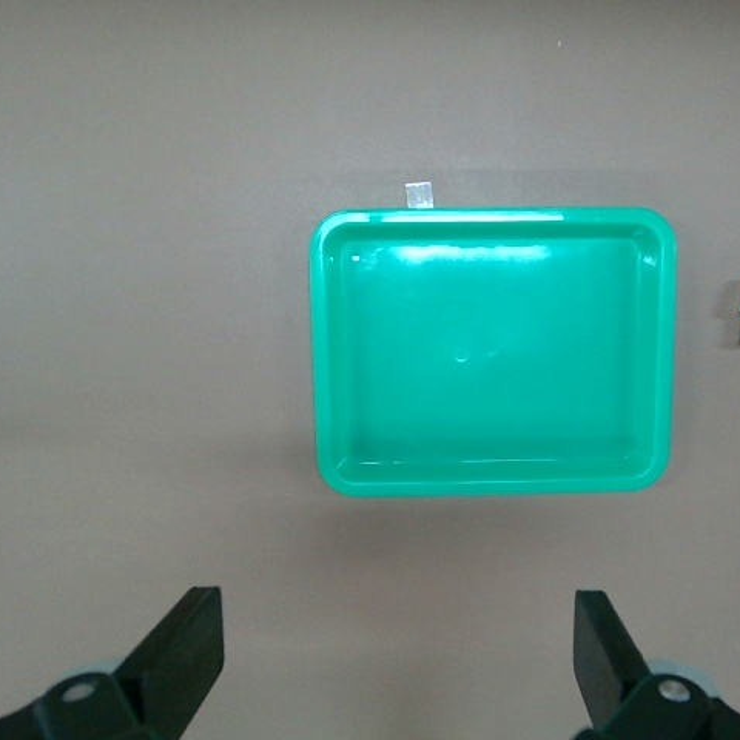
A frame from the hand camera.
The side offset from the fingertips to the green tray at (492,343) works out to 6.2 centimeters right.
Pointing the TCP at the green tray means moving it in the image up.
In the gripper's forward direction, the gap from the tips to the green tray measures 41.7 centimeters.
